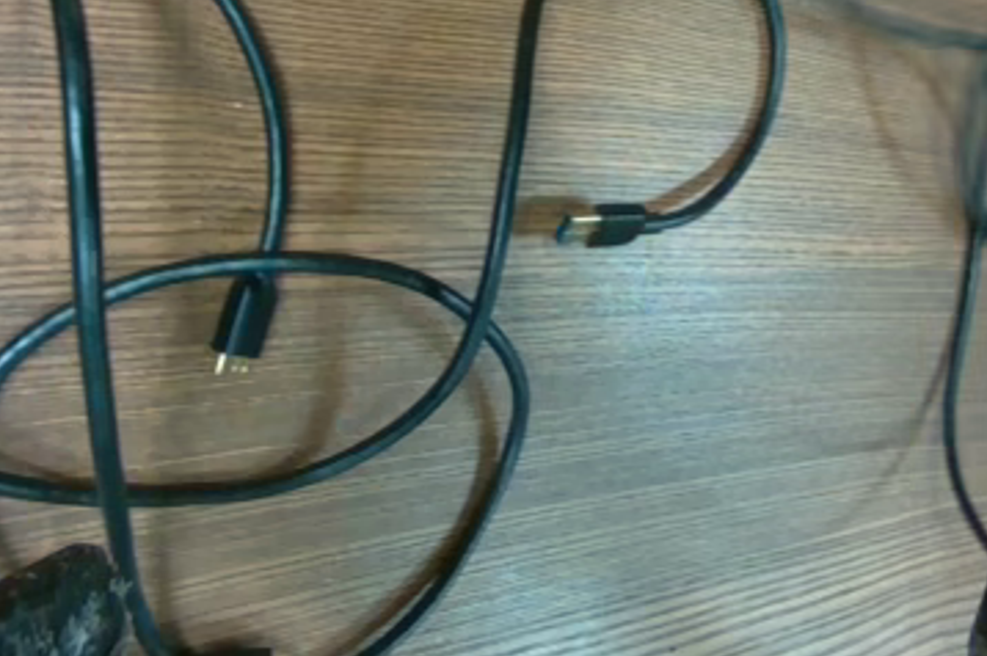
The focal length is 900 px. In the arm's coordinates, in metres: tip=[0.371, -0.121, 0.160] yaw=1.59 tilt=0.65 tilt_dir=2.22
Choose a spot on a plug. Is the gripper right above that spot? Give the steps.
Plug: at (246, 312)
Where the gripper would land: (220, 356)
Offset right in the picture ≈ 0.007 m
Offset up in the picture ≈ 0.012 m
Picture right, in the arm's axes = (cos(yaw), sin(yaw)) = (cos(1.59), sin(1.59)) = (-0.019, 1.000)
Picture up, in the arm's axes = (-sin(yaw), cos(yaw)) = (-1.000, -0.019)
Move = offset right · picture right + offset up · picture up = 0.007 · (-0.019, 1.000) + 0.012 · (-1.000, -0.019) = (-0.012, 0.007) m
New position = tip + move = (0.371, -0.121) + (-0.012, 0.007) = (0.359, -0.114) m
Length of the move = √((-0.012)² + 0.007²) = 0.014 m
Lined up (within 0.02 m)? 0.014 < 0.02, so yes
